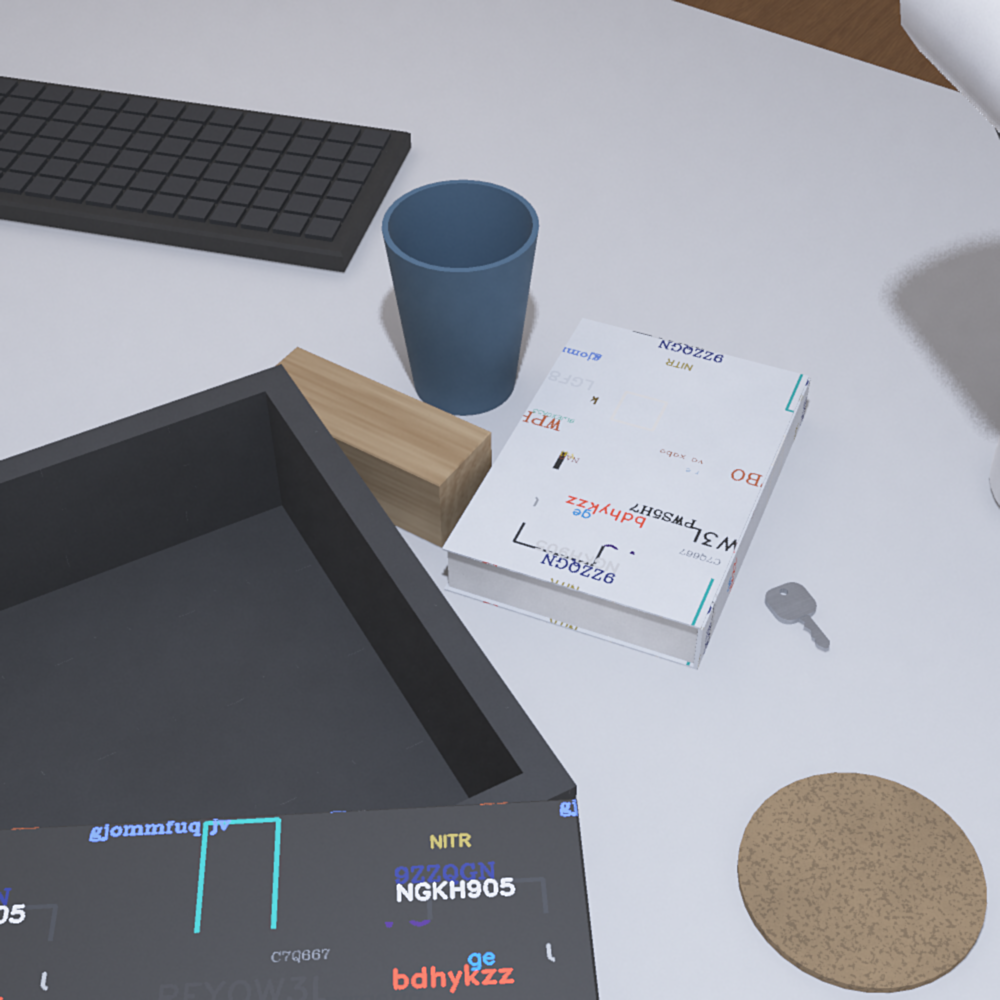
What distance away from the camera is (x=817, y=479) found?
0.763m

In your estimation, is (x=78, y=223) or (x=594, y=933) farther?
(x=78, y=223)

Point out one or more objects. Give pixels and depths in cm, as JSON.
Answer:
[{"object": "book", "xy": [630, 491], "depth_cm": 71.8}, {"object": "coaster", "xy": [861, 882], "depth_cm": 60.2}]

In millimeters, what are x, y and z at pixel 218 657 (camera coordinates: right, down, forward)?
(-122, 68, 682)

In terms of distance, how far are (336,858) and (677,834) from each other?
0.925 ft

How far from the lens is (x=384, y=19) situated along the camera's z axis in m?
1.082

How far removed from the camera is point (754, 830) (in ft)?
2.028

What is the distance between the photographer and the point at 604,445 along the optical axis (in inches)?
29.12

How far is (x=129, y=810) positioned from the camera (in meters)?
0.627

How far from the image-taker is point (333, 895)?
35.9 centimetres

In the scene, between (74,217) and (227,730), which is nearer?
(227,730)

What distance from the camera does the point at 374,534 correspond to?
2.081 feet

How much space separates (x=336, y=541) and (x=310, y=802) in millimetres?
114

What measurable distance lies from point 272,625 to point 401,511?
0.083m

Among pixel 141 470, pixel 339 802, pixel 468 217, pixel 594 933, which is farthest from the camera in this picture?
pixel 468 217

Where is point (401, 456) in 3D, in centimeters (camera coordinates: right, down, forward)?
(-4.5, -2.0, 71.5)

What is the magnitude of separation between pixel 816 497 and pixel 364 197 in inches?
12.86

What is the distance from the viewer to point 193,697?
2.188 ft
